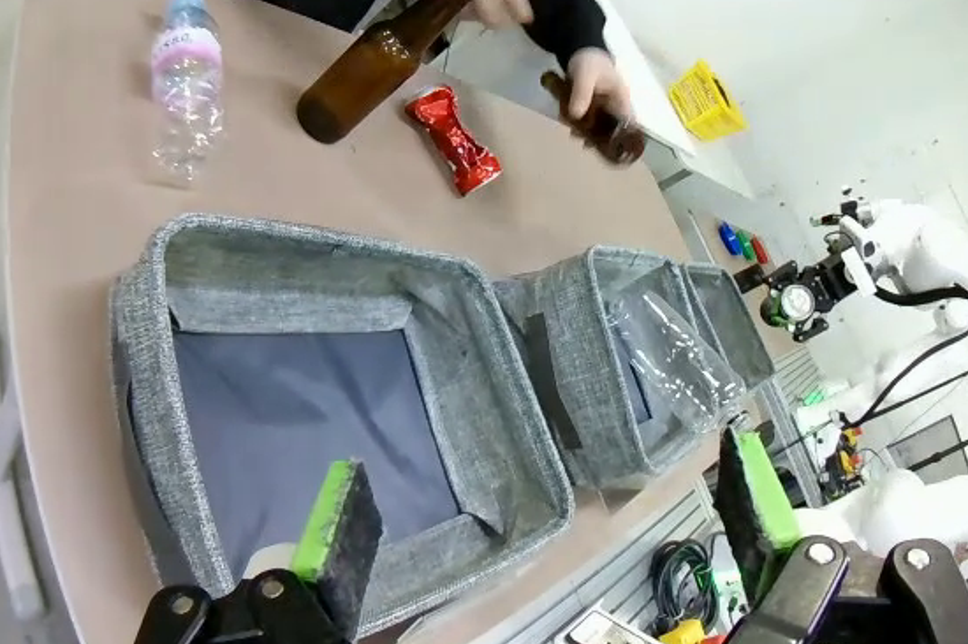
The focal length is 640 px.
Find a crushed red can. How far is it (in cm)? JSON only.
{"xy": [433, 108], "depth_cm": 64.8}
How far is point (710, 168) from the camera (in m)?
2.359
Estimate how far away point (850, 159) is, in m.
3.225
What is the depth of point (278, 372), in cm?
39.4
